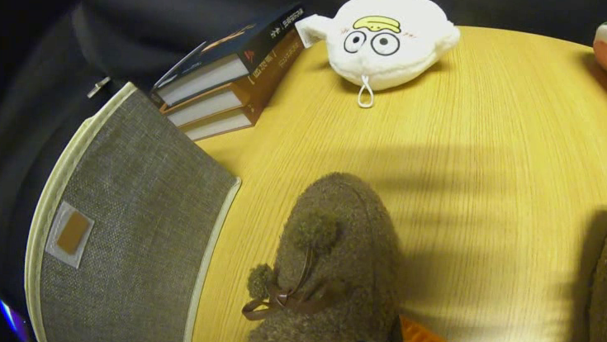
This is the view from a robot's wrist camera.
<question>Less than 100 millimetres between the lens and the white plush toy located at (x=381, y=45)?</question>
<answer>Nope</answer>
<question>Please report the distance between the lens and the wooden table located at (x=505, y=153). Answer in millimeters. Just the number.</question>
<answer>191</answer>
<question>Between pixel (x=514, y=164) and pixel (x=177, y=163), which is further from where the shot was taken?</question>
<answer>pixel (x=177, y=163)</answer>
